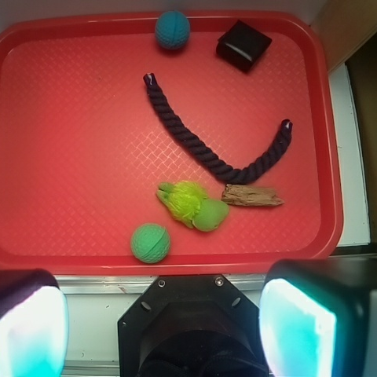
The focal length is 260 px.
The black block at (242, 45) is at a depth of 31.0cm.
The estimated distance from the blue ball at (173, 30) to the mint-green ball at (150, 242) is 24.5cm.
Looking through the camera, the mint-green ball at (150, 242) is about 26.0cm away.
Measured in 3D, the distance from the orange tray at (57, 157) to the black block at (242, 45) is 25.7cm.
